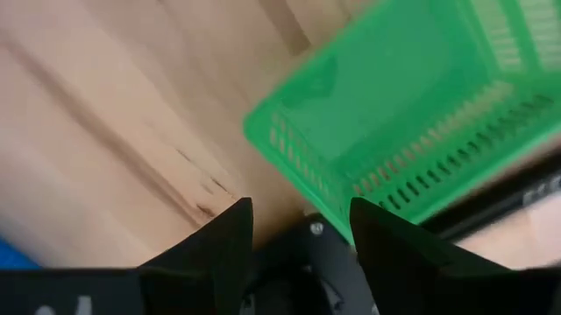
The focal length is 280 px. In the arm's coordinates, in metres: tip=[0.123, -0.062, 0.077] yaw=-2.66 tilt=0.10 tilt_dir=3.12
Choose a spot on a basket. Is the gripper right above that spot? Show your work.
Basket: pixel (412, 114)
Spot straight below the gripper: (284, 136)
Gap right in the picture ~ 0.095 m
Gap up in the picture ~ 0.010 m
Picture right, in the arm's axes = (cos(yaw), sin(yaw)) = (cos(-2.66), sin(-2.66)) = (-0.886, -0.463)
Picture up, in the arm's axes = (-sin(yaw), cos(yaw)) = (0.463, -0.886)
Move = gap right * picture right + gap up * picture up = 0.095 * (-0.886, -0.463) + 0.010 * (0.463, -0.886) = (-0.080, -0.053) m
Target = tip + move = (0.123, -0.062) + (-0.080, -0.053) = (0.043, -0.115) m
Distance to move = sqrt((-0.080)**2 + (-0.053)**2) = 0.096 m
Lined up (within 0.02 m)? 0.096 >= 0.02, so no
